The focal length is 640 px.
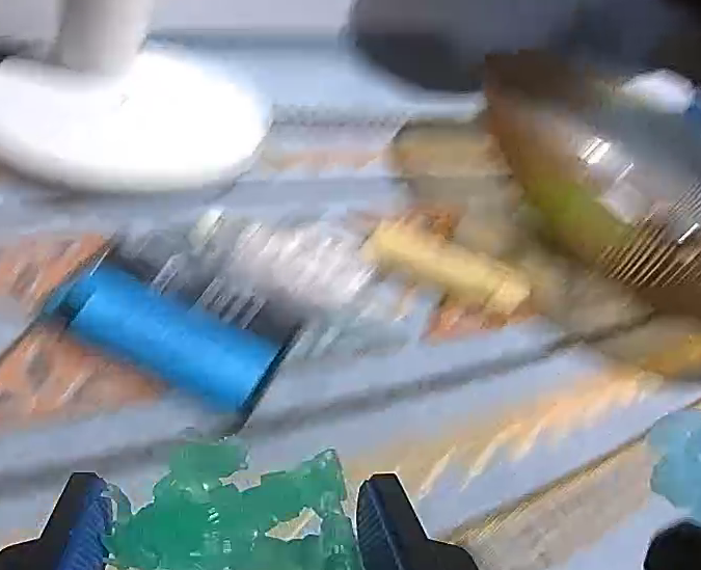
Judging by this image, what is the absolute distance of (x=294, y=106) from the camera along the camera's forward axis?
40.4 centimetres

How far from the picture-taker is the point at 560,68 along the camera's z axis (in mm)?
461

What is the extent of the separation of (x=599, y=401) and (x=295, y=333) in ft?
0.500

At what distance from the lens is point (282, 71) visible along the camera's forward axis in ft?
1.444

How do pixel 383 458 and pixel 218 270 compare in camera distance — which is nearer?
pixel 383 458

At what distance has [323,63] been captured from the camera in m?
0.472

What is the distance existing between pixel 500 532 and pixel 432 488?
0.030 meters

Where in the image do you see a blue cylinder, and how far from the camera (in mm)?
(169, 344), 208 mm

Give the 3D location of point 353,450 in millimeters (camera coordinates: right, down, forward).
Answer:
(2, 56, 216)

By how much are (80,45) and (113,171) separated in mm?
100

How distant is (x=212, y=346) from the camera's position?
0.214 metres

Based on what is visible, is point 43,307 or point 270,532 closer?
point 270,532

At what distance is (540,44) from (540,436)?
0.477 metres

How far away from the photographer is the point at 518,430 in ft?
0.821

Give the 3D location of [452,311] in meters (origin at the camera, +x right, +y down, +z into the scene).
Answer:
(0.047, 0.012, 0.295)

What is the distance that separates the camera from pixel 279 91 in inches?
16.28

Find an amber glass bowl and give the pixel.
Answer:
(580, 152)

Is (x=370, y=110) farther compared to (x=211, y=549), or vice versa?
(x=370, y=110)

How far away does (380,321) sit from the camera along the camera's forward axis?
272 mm
